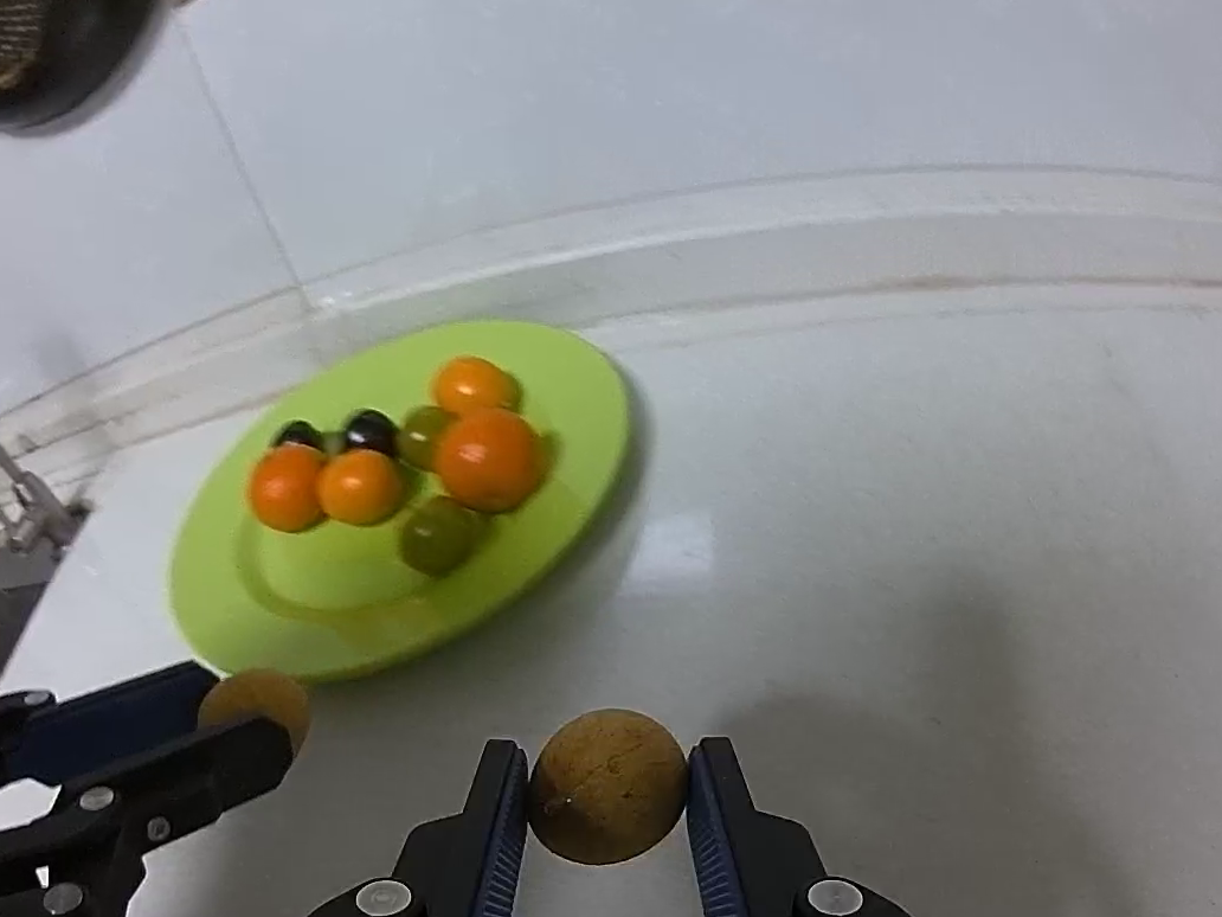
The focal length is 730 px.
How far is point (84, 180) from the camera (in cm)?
30.5
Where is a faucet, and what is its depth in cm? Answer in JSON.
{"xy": [39, 521], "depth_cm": 37.8}
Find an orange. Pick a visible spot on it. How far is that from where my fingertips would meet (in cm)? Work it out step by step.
Where the fingertips would meet: at (612, 767), depth: about 12.9 cm
Orange: at (487, 462), depth: about 25.7 cm
Ahead = object depth - fingertip depth = 25.7 - 12.9 = 12.8 cm
Right of the fingertips: about -4.4 cm
Down from the fingertips: about -7.4 cm
Straight-line distance = sqrt(ahead^2 + right^2 + down^2) = sqrt(12.8^2 + (-4.4)^2 + (-7.4)^2) = 15.4 cm
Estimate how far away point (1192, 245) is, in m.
0.28
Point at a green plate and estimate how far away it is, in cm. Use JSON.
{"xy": [329, 601], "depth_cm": 27.1}
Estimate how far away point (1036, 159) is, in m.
0.28
